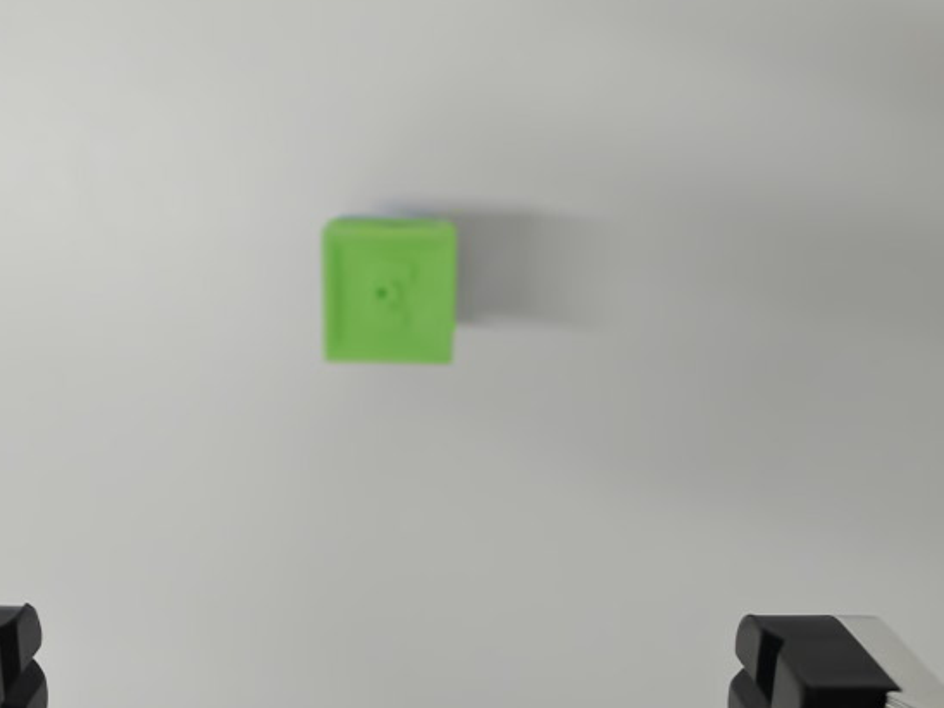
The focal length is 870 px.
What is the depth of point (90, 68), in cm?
42.7
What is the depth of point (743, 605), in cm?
51.0
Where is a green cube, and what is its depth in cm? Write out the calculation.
Location: (390, 271)
Opposite edges: (324, 291), (455, 291)
Apparent size = 455 - 324 = 131 px
True size ≈ 5.3 cm
Distance from the camera = focal length * true size / apparent size = 870 * 5.3 / 131 = 35.2 cm
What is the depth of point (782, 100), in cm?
43.4
